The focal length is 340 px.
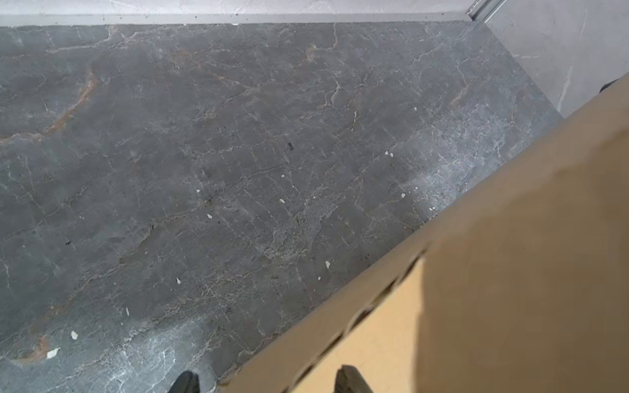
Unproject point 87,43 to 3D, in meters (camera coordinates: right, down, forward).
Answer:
(-0.217, -0.136, 0.295)

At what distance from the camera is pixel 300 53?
0.43 m

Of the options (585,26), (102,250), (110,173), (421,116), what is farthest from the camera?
(585,26)

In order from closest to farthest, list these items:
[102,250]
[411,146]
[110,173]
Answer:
[102,250], [110,173], [411,146]

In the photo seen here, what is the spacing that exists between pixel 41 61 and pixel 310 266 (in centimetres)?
29.1

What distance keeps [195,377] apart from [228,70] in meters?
0.33

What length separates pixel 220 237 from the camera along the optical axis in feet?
0.90

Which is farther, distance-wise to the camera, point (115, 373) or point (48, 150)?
point (48, 150)

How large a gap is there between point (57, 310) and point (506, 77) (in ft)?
2.45

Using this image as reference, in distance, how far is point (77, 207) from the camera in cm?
23.0

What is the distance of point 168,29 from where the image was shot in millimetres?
350

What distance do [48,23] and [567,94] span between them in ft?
2.80

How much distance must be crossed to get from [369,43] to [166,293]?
438mm

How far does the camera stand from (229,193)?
296 millimetres

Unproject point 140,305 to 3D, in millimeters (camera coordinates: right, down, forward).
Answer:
(-124, 72, 223)

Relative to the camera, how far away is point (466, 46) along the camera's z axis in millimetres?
661

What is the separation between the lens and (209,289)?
25.1 cm

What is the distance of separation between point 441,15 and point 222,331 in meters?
0.67

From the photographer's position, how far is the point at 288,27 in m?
0.44

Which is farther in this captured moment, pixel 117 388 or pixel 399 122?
pixel 399 122

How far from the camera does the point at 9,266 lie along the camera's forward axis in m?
0.20

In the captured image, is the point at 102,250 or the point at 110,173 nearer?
the point at 102,250

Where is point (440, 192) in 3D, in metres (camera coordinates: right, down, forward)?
(0.148, -0.004, 0.432)
